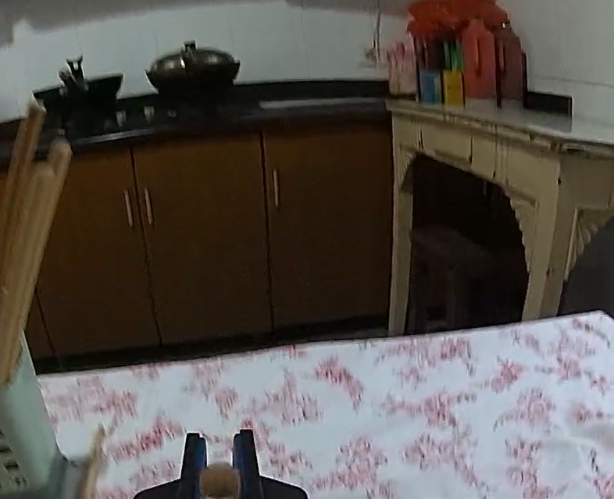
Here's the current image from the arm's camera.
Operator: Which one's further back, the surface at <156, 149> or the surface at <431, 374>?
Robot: The surface at <156, 149>.
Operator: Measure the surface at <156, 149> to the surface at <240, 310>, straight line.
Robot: Approximately 0.59 meters.
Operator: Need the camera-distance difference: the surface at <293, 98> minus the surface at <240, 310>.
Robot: Approximately 0.35 meters.
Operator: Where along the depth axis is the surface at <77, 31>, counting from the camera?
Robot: Approximately 1.62 meters.
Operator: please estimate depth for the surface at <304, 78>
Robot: Approximately 1.92 meters.
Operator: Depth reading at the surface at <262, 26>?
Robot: Approximately 1.81 meters.
